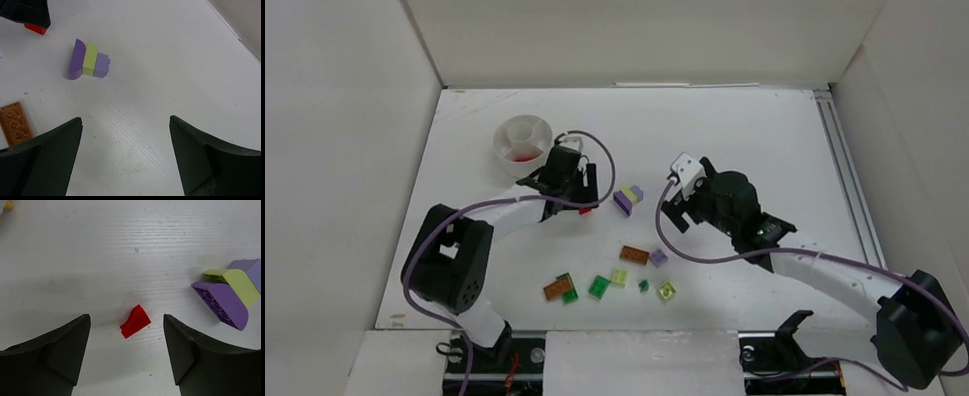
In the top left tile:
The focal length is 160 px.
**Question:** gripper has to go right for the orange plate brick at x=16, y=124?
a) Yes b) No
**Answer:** b

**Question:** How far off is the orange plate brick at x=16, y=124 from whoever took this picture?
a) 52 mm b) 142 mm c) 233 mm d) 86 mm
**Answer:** c

